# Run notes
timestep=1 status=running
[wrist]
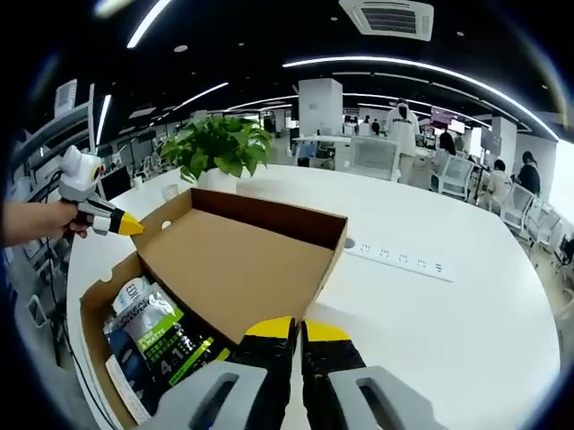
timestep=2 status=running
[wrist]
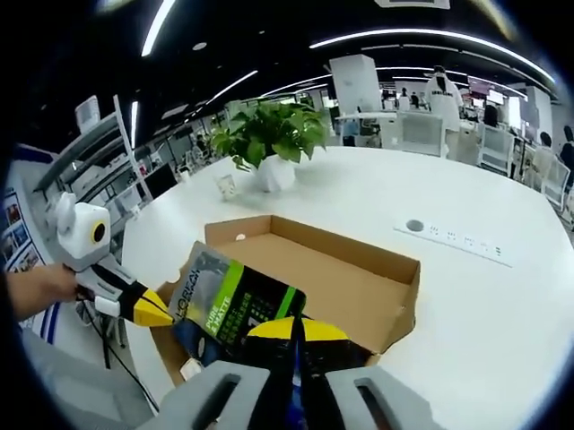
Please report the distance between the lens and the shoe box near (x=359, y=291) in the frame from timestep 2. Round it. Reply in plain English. 0.22 m or so.
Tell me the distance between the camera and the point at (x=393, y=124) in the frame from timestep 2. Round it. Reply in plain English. It's roughly 2.18 m from the lens.
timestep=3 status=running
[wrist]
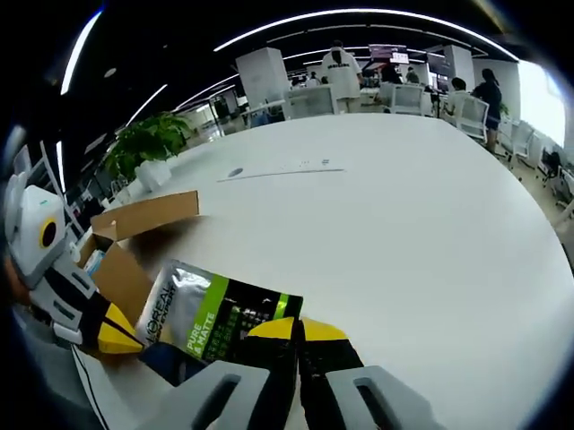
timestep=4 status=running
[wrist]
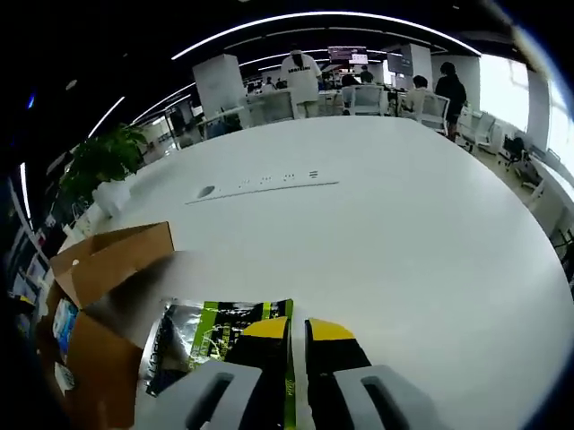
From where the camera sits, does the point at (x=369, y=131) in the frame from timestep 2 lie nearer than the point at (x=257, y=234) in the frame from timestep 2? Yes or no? No
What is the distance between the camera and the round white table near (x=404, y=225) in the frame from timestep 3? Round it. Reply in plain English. Around 0.19 m.
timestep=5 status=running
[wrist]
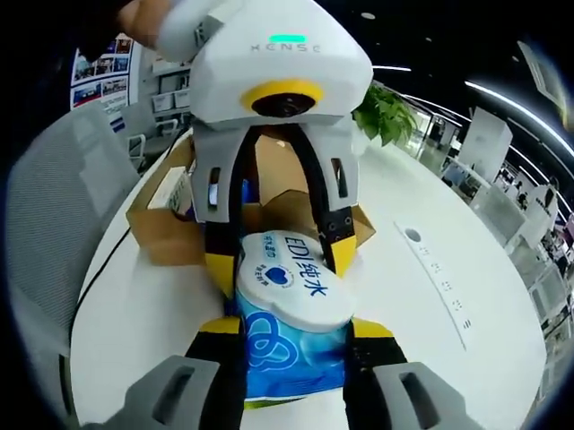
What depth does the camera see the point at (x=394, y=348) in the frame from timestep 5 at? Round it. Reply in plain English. Maybe 0.06 m.
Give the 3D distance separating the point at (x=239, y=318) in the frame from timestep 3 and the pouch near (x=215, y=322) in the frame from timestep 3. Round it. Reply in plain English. approx 0.02 m
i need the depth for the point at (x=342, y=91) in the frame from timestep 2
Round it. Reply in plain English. The depth is 3.90 m.
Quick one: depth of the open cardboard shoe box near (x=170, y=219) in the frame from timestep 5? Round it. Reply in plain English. About 0.16 m.
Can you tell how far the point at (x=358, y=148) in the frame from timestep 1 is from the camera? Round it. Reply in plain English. The depth is 1.56 m.
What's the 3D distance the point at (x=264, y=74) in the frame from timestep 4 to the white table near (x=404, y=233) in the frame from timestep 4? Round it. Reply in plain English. That's roughly 6.96 m.
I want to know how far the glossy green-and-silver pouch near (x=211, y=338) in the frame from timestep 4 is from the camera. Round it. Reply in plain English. The glossy green-and-silver pouch near (x=211, y=338) in the frame from timestep 4 sits about 0.14 m away.
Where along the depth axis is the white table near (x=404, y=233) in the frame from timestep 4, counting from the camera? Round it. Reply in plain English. Close to 0.19 m.
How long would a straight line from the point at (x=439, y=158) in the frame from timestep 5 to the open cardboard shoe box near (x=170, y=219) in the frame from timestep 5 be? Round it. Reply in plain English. 5.94 m
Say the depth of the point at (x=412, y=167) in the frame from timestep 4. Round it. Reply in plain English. Its depth is about 0.30 m.
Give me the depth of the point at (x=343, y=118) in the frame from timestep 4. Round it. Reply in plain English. Looks like 0.66 m.
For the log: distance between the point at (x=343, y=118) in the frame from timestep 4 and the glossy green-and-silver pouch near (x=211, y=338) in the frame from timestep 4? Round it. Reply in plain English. ~0.81 m
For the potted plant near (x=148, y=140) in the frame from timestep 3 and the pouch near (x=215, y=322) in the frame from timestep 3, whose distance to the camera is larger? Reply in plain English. The potted plant is more distant.
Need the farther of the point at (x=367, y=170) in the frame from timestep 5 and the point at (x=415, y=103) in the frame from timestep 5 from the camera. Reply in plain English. The point at (x=415, y=103) in the frame from timestep 5 is further away.
